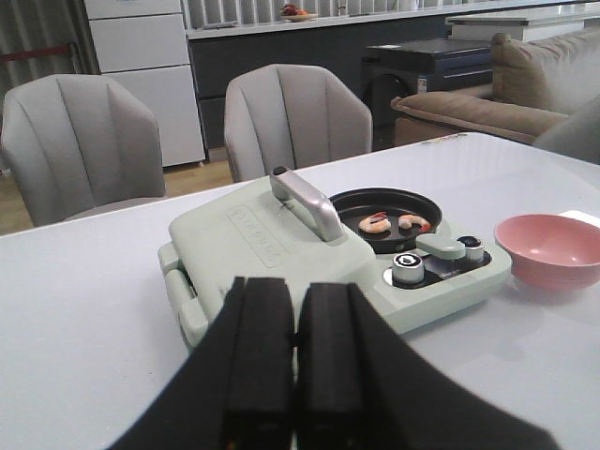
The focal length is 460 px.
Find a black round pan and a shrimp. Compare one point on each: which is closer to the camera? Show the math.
Black round pan: pixel (359, 203), depth: about 68.1 cm
Shrimp: pixel (376, 224), depth: about 61.0 cm
Compare the depths: 61.0 < 68.1
Closer: shrimp
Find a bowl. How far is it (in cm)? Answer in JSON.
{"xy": [553, 248], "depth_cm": 57.5}
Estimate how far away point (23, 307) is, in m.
0.61
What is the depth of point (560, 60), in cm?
190.9
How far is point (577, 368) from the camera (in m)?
0.45
